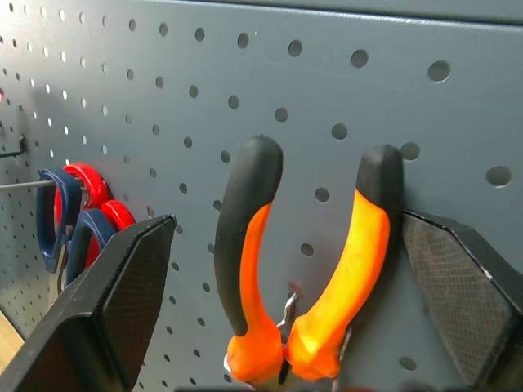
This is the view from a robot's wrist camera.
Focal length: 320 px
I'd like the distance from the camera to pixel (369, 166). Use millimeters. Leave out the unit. 91
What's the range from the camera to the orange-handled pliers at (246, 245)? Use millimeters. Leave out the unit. 87
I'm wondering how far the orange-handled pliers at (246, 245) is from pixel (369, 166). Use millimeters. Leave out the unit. 41
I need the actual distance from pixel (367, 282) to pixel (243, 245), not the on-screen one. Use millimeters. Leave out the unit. 42
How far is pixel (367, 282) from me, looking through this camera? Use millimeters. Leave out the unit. 100
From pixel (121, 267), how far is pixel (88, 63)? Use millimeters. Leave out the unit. 158
